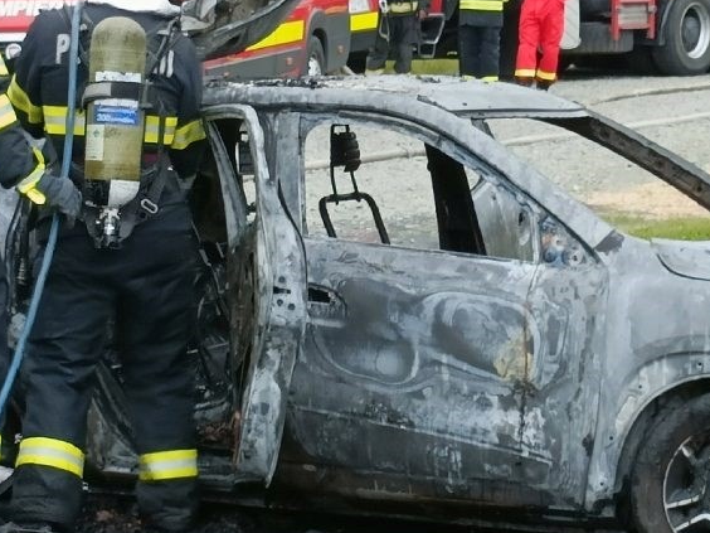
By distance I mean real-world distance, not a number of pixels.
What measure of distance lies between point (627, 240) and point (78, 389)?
1.74 meters

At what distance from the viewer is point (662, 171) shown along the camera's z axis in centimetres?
690

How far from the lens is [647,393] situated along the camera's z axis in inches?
239

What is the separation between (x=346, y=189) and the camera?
7126mm

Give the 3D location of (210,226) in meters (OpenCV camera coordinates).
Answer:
(-0.47, -0.13, 6.94)

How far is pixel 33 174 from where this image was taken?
20.2ft

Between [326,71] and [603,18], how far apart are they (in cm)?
522

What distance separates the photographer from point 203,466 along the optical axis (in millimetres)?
6679

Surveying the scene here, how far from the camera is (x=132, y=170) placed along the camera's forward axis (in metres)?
6.26

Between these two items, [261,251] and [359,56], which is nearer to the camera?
[261,251]

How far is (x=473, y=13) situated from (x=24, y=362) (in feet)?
41.6

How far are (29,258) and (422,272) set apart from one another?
131 cm

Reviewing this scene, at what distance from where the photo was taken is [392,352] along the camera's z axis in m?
6.25

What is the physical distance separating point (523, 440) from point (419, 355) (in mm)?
394

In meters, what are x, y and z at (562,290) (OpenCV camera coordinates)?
(0.60, 0.07, 6.11)

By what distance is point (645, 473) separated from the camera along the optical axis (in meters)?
6.10

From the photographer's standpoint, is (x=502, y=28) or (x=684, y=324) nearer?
(x=684, y=324)

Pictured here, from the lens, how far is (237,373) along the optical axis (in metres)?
6.47

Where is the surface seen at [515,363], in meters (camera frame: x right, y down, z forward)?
(0.47, 0.28, 6.13)

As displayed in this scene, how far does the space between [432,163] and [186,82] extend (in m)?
1.01
